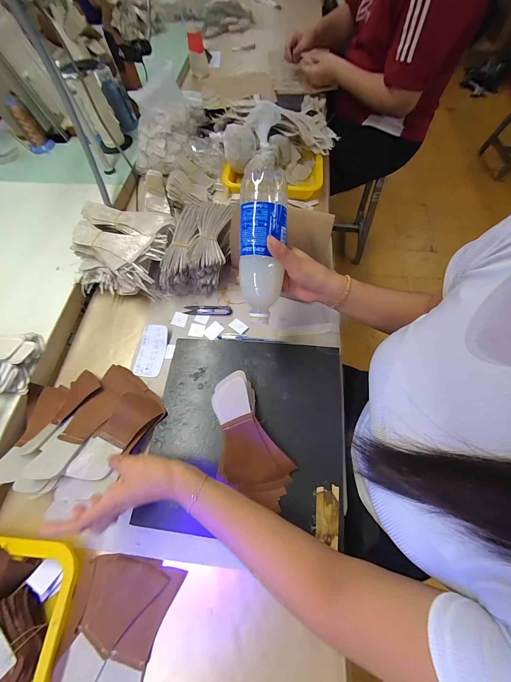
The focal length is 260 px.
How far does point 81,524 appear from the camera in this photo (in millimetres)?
278

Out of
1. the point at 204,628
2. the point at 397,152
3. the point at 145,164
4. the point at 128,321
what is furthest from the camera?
the point at 397,152

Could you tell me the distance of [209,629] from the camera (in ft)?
1.11

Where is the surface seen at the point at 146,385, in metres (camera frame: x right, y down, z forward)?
(-0.203, 0.082, 0.478)

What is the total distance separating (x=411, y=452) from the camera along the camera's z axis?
0.724ft

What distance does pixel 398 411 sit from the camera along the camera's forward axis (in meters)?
0.25

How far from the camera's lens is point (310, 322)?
1.689ft

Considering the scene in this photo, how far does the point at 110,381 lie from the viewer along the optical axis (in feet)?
1.52

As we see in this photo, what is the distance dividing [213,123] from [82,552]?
40.88 inches

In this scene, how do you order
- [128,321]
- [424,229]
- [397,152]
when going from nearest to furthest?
[128,321], [397,152], [424,229]

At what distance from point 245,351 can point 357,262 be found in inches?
51.18

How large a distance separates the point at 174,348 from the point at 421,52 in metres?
1.02

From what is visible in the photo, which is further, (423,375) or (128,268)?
(128,268)

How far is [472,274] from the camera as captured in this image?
0.802 ft

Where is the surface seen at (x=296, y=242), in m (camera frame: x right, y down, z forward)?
(0.075, -0.179, 0.464)

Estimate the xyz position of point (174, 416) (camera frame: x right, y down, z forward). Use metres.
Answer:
(-0.137, 0.127, 0.430)

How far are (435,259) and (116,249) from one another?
62.80 inches

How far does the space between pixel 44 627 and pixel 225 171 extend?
35.34 inches

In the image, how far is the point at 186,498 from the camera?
0.986ft

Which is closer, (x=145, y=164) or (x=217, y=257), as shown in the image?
(x=217, y=257)

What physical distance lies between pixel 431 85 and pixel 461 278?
0.90m

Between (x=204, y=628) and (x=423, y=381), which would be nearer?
(x=423, y=381)

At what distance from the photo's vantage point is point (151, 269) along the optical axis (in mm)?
526
